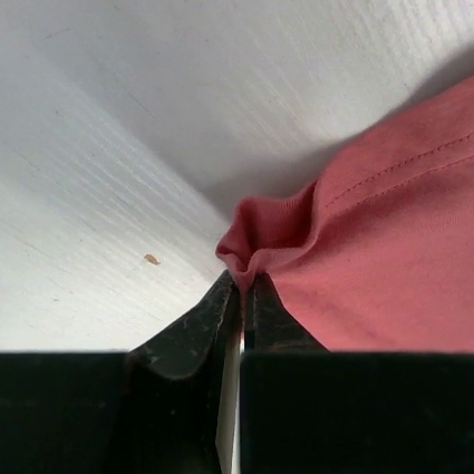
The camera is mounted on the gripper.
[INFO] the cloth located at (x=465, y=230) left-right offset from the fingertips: Right: 8 cm
